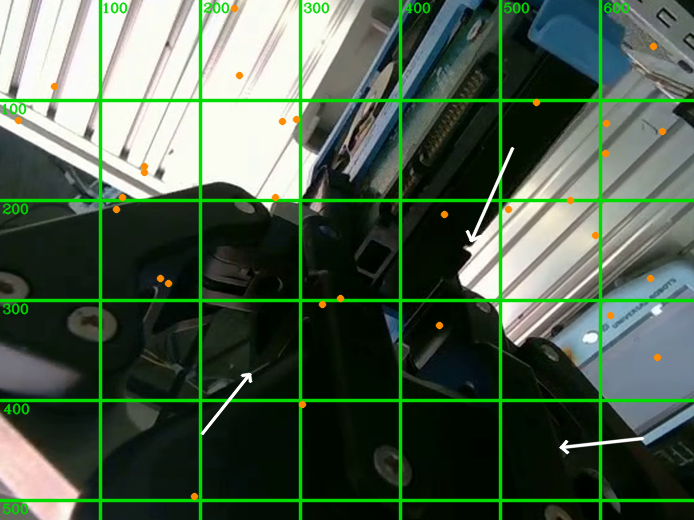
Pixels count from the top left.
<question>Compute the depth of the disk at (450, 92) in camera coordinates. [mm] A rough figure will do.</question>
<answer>117</answer>
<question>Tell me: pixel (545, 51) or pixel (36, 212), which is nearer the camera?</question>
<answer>pixel (545, 51)</answer>
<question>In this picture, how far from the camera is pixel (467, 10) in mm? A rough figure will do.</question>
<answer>131</answer>
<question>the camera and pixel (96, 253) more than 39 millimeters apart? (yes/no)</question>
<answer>Yes.</answer>
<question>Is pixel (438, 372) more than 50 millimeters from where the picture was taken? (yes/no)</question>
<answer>Yes.</answer>
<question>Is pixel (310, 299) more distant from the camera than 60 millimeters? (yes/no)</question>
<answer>Yes.</answer>
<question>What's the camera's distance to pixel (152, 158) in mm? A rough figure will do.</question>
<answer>525</answer>
